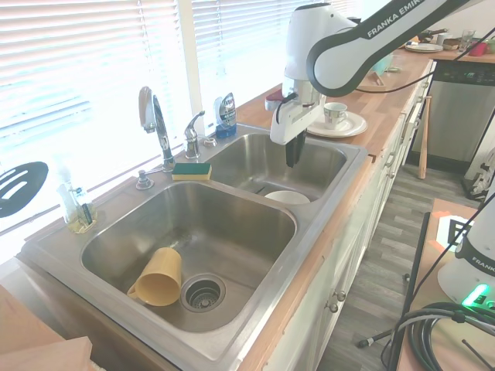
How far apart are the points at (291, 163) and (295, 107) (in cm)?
16.4
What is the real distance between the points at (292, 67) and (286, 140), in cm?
14.6
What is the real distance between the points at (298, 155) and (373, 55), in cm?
33.4
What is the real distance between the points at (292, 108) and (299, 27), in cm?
14.8
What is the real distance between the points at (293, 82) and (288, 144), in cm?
14.9
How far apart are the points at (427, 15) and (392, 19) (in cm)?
4.4
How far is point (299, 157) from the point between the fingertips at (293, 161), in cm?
1.9
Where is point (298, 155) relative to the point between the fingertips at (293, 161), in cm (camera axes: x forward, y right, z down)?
-0.4, 1.3, -1.5
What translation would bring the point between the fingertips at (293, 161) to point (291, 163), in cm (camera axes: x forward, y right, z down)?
-2.0, -0.9, 0.5
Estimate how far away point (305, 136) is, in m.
0.751
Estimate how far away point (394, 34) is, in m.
0.450
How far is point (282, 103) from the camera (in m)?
0.610
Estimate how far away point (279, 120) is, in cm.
62.5
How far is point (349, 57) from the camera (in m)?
0.479
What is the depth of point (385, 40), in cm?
45.7
